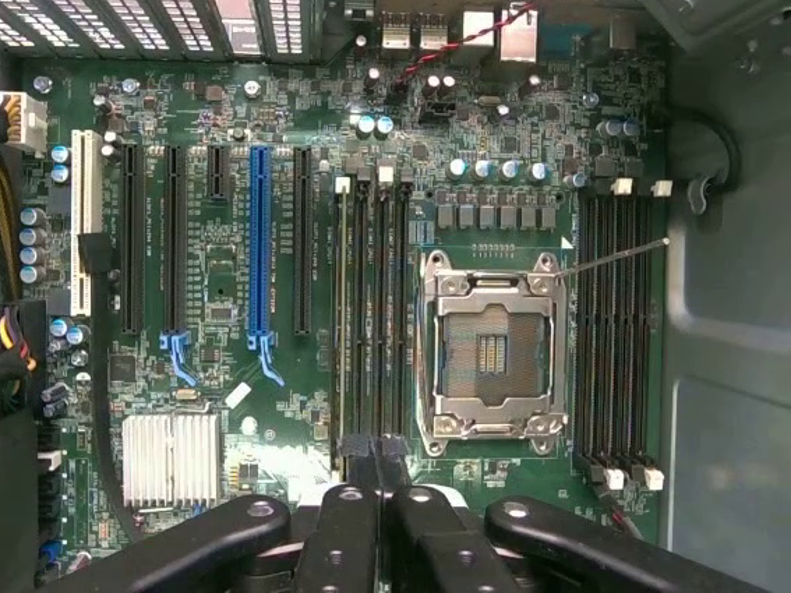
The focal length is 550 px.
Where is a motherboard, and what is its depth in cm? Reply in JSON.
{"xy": [346, 236], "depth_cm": 27.0}
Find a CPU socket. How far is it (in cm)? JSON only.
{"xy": [491, 327], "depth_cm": 27.4}
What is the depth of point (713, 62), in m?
0.250
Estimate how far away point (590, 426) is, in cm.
28.0
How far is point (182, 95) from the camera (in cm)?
26.7
